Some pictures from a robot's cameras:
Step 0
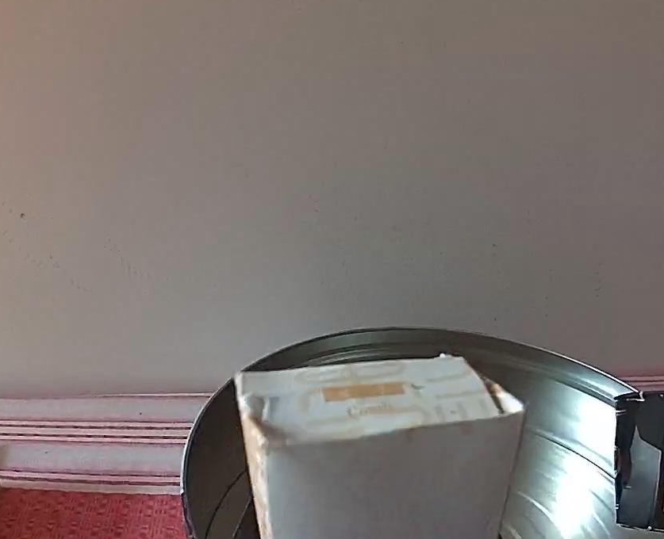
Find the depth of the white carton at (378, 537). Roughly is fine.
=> Around 3 inches.
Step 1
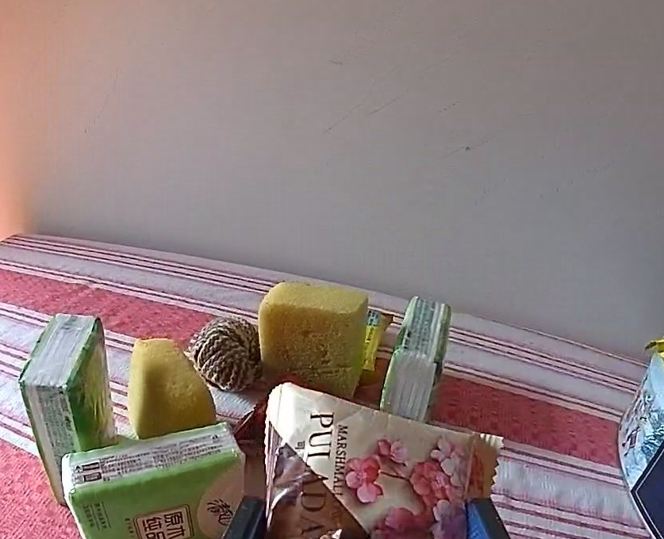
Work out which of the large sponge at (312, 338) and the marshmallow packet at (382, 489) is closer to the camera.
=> The marshmallow packet.
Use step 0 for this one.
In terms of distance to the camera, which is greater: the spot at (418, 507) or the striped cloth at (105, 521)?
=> The striped cloth at (105, 521).
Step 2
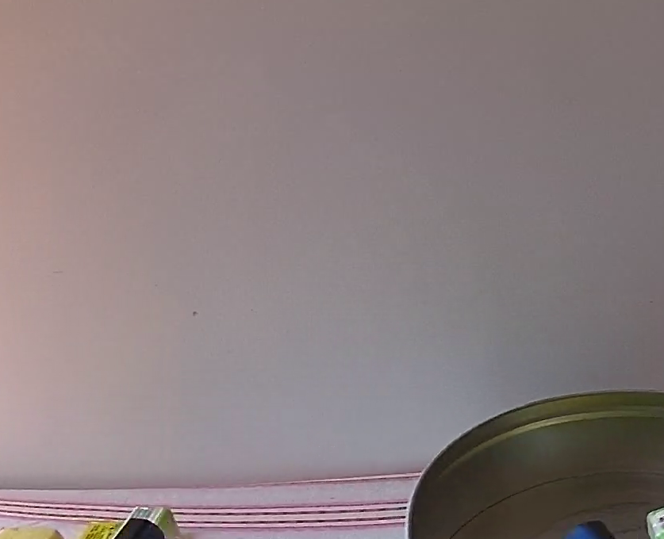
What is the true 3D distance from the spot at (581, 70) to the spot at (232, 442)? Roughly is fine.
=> Around 15 inches.
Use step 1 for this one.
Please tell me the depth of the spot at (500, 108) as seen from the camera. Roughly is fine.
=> Around 14 inches.
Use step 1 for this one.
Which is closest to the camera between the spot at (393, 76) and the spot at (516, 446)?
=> The spot at (516, 446).
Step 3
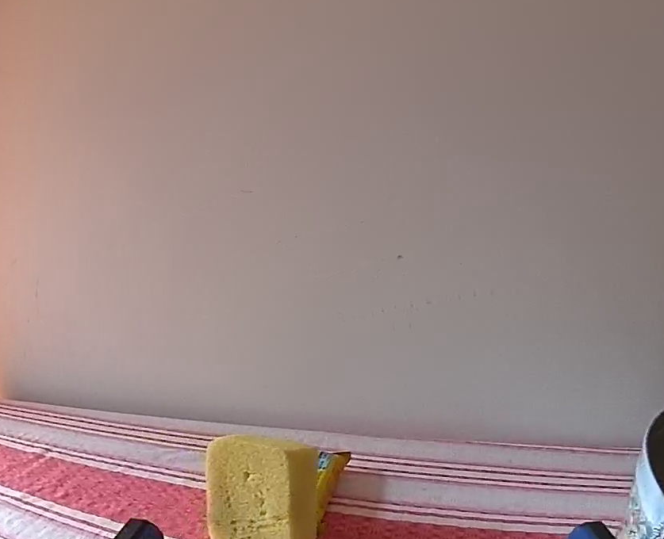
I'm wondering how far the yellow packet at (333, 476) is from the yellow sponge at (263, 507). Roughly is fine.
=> Around 3 inches.
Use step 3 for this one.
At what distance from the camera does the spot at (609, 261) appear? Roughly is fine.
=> Around 12 inches.
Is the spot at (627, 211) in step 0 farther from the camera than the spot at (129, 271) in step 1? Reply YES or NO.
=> NO.
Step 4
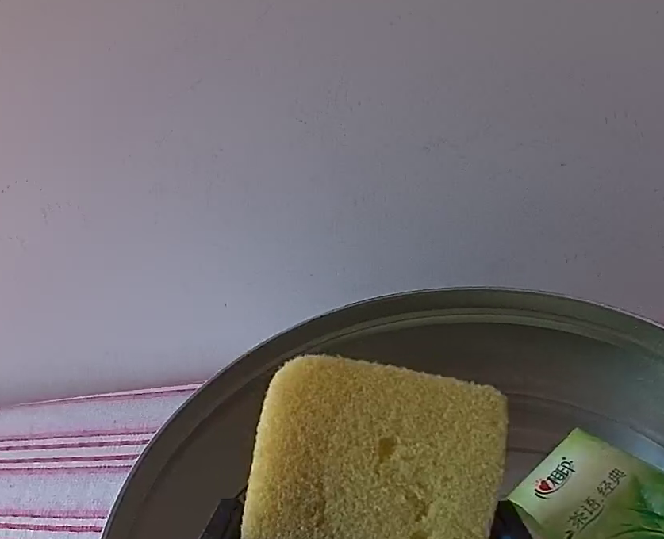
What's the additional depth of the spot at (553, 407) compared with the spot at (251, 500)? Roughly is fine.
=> Around 4 inches.
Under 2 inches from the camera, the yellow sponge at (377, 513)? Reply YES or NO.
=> NO.
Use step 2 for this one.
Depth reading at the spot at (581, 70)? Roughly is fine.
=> Around 11 inches.
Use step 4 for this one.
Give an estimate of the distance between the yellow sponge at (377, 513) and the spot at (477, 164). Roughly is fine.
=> Around 7 inches.
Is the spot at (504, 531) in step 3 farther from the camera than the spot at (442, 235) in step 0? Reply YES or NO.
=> NO.
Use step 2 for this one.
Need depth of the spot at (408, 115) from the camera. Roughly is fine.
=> Around 12 inches.
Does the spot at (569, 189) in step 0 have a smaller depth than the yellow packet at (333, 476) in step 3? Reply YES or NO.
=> NO.
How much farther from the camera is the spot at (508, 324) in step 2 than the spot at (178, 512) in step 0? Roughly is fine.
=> 4 inches.
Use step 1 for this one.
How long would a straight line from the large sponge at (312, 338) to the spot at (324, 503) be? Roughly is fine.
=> Around 6 inches.
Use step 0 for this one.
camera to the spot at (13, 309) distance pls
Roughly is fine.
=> Around 12 inches.
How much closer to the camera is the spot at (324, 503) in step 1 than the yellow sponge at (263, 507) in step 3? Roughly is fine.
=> 4 inches.
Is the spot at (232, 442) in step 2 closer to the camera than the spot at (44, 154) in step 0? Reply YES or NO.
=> NO.
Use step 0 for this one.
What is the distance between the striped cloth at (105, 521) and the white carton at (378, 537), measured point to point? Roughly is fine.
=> Around 8 inches.
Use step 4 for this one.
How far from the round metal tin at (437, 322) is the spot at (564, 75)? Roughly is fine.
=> Around 6 inches.
